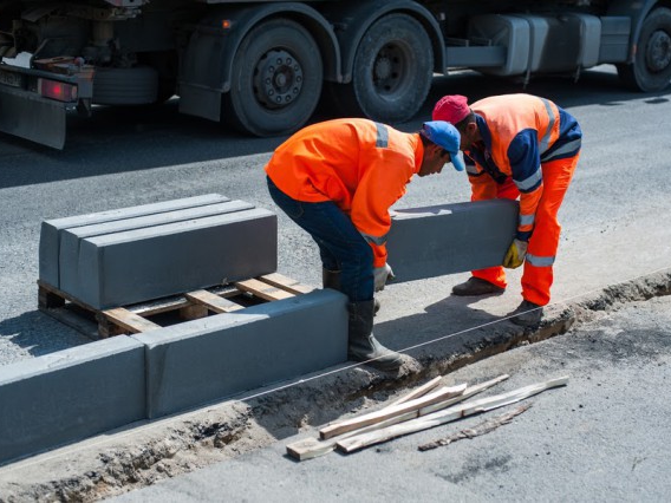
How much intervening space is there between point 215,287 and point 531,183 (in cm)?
196

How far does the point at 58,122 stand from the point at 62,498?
647 centimetres

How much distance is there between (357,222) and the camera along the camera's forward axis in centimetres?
602

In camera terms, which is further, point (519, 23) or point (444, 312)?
point (519, 23)

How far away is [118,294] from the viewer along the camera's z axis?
641 cm

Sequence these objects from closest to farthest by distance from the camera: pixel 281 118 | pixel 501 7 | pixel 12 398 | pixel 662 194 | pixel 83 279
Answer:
pixel 12 398
pixel 83 279
pixel 662 194
pixel 281 118
pixel 501 7

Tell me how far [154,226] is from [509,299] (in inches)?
94.5

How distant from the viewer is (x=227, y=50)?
11522 mm

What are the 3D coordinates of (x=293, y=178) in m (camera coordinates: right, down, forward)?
(-0.22, -0.38, 6.02)

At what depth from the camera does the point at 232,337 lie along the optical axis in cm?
578

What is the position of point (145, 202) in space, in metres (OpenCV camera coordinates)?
(-1.55, -0.40, 9.55)

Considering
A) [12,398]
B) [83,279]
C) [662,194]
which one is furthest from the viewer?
[662,194]

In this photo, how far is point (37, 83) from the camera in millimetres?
11088

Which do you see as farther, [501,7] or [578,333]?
[501,7]

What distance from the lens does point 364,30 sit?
12.6 m

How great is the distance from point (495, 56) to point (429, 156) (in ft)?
28.0

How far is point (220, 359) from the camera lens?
5.77 meters

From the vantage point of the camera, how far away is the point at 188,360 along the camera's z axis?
5629mm

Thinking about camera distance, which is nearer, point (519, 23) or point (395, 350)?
point (395, 350)

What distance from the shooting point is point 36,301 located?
7.17 meters

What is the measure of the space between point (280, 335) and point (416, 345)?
1.01 m

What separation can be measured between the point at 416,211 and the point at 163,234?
1485 mm

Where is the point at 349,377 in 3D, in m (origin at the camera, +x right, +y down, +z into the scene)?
(0.07, 0.67, 6.20)
